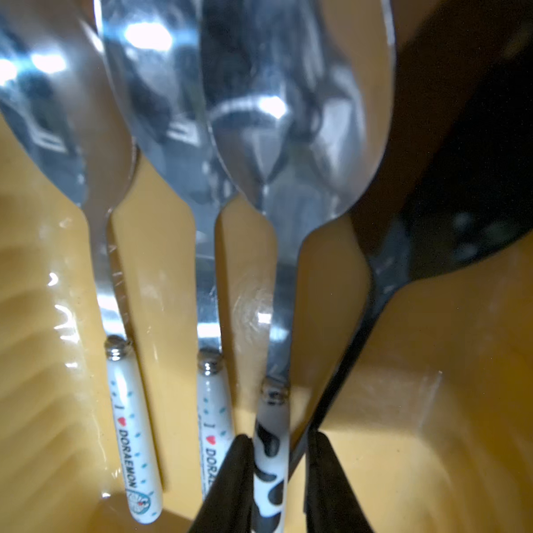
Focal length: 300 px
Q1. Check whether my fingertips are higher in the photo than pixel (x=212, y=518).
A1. Yes.

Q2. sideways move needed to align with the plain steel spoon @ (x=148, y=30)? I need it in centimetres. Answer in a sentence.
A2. The TCP must translate sideways to align with the plain steel spoon @ (x=148, y=30), by 2.6 centimetres to the left.

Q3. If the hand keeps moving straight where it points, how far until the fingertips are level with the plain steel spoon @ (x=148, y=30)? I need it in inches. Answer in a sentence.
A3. Along the gripper's pointing direction, the plain steel spoon @ (x=148, y=30) lies ahead of the fingertips by 0.4 inches.

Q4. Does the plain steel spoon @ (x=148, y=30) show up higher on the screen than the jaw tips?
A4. Yes.

